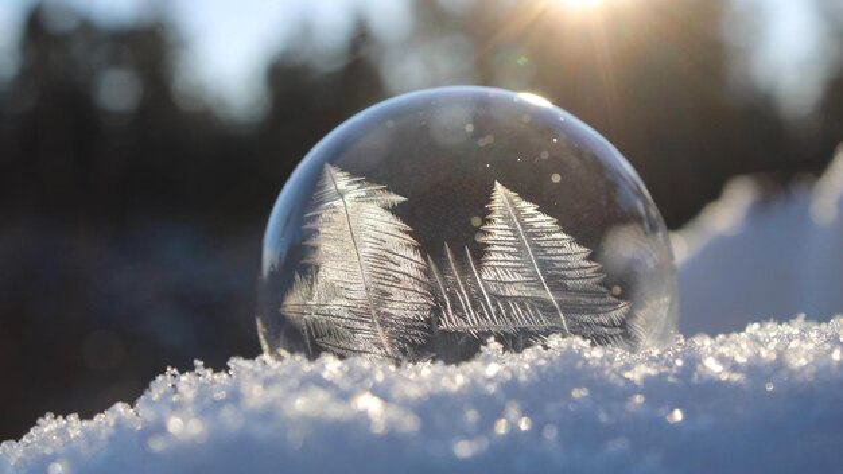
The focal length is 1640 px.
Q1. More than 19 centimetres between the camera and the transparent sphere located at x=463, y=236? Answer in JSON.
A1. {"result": true}

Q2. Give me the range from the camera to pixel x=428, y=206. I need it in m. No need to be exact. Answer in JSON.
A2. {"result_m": 0.25}

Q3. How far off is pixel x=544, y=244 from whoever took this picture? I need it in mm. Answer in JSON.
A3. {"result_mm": 249}

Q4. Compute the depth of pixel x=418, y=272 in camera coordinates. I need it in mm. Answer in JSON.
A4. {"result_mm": 245}

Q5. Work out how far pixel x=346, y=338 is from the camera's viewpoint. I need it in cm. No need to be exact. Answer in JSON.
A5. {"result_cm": 25}

